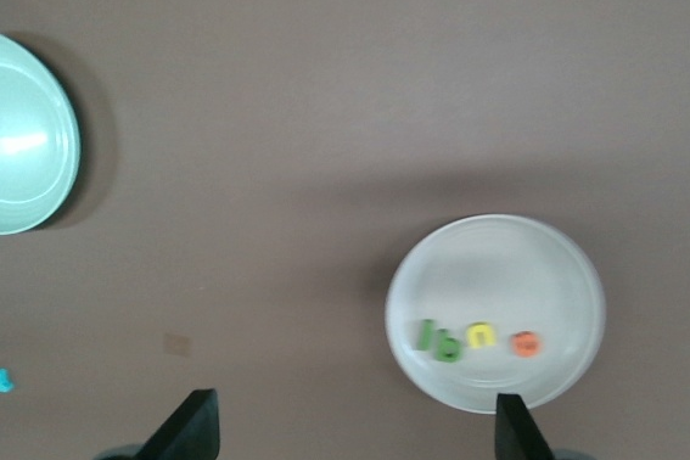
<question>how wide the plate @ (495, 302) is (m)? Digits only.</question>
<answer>0.202</answer>
